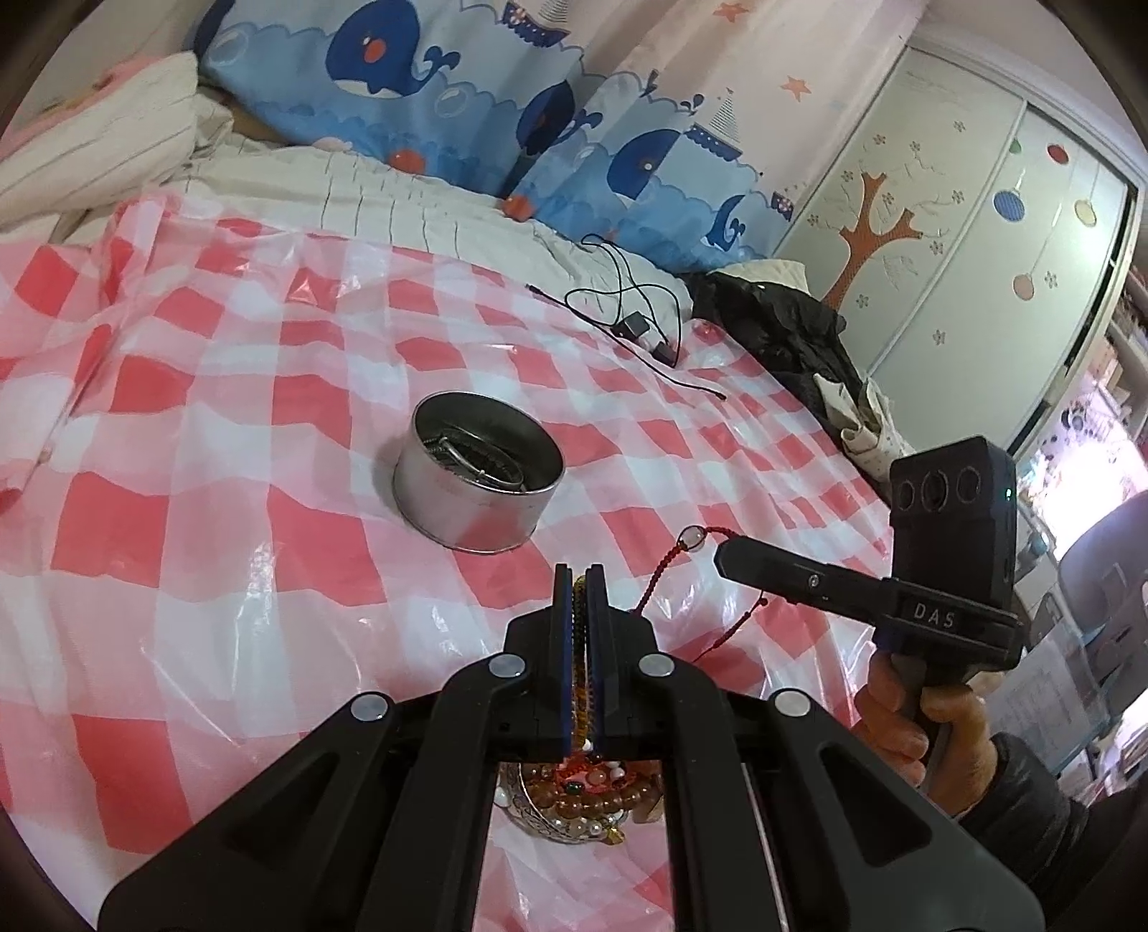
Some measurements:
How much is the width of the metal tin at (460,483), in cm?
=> 8.6 centimeters
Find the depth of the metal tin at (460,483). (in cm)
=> 22.2 centimeters
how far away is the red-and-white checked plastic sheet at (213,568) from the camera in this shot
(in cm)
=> 13.2 centimeters
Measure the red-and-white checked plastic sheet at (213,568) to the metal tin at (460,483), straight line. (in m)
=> 0.130 meters
